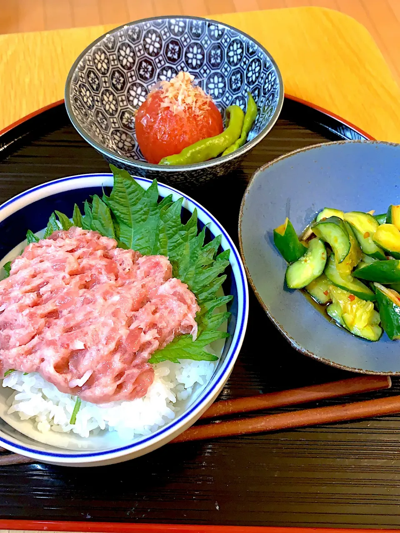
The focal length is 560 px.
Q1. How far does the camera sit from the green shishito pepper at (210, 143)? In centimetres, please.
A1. 31.6cm

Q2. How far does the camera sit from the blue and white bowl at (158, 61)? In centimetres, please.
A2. 36.0cm

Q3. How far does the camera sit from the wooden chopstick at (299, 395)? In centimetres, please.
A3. 26.2cm

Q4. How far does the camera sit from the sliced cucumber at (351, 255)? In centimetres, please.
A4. 30.2cm

